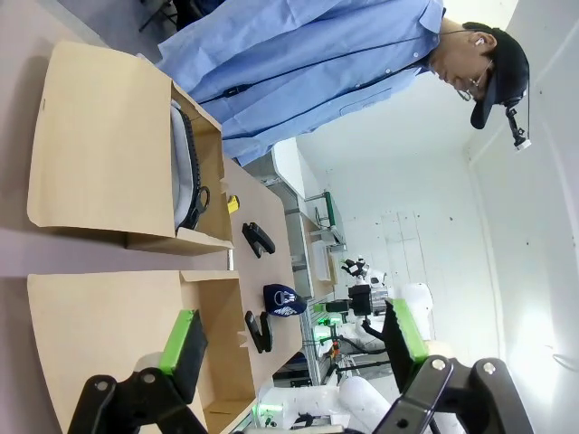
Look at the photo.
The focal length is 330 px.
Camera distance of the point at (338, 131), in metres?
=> 3.296 m.
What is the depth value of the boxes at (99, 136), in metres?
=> 0.301 m.
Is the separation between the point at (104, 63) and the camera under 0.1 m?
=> No.
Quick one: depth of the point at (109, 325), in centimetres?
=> 27.5 cm.
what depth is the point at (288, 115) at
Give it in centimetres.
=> 74.9 cm.
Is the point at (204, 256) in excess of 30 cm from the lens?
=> Yes.
